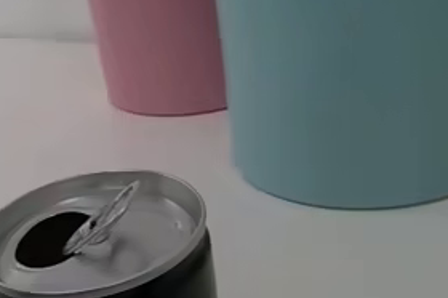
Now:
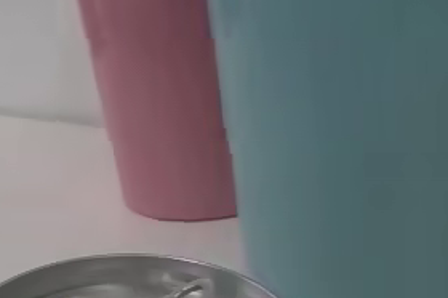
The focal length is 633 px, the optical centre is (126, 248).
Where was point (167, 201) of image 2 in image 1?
[156, 96]
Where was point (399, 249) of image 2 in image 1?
[390, 101]
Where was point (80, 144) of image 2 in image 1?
[64, 60]
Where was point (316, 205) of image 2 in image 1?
[310, 60]
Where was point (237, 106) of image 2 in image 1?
out of view
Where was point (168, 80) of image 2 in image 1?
out of view
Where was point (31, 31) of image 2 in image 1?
out of view
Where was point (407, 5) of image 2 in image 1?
out of view
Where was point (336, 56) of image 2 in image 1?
out of view
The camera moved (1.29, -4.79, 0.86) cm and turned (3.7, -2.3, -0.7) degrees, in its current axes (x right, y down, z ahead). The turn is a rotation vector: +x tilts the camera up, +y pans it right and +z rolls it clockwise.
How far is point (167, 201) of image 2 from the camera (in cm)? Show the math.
Match in image 1: (156, 96)
Lens distortion: small
Without the rotation = (156, 96) rotated by (-3.7, 2.3, 0.7) degrees = (183, 139)
Parallax in y = 139 - 201 = -62 px
Pixels from centre = 139 - 248 = -109 px
Depth = (focal length × move down - pixels from centre × move ahead) / parallax = (633 × (-4.79) - (-109) × 0.86) / (-62) = (-3032.07 - (-93.74)) / (-62) = -2938.33 / (-62) = 47.4 cm
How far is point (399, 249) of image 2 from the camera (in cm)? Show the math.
Match in image 1: (390, 101)
Lens distortion: small
Without the rotation = (390, 101) rotated by (-3.7, 2.3, 0.7) degrees = (418, 145)
Parallax in y = 145 - 249 = -104 px
Pixels from centre = 145 - 248 = -103 px
Depth = (focal length × move down - pixels from centre × move ahead) / parallax = (633 × (-4.79) - (-103) × 0.86) / (-104) = (-3032.07 - (-88.58)) / (-104) = -2943.49 / (-104) = 28.3 cm
